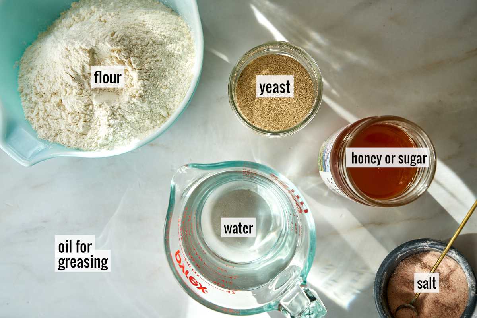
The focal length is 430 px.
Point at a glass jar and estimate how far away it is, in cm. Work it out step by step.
Pixel: (343, 174)
Edges: (318, 160), (435, 162)
Size in the image = √((435 − 318)² + (162 − 160)²) = 117 px
Real size ≈ 9.0 cm
Depth = focal length × real size ÷ size in the image = 430 × 9.0 ÷ 117 = 33.1 cm
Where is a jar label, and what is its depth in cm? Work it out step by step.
Pixel: (326, 163)
Edges: (328, 137), (332, 190)
Size in the image = √((332 − 328)² + (190 − 137)²) = 53 px
Real size ≈ 4.5 cm
Depth = focal length × real size ÷ size in the image = 430 × 4.5 ÷ 53 = 36.5 cm
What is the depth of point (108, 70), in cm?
35.5
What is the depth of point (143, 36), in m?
0.349
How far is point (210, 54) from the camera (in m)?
0.391
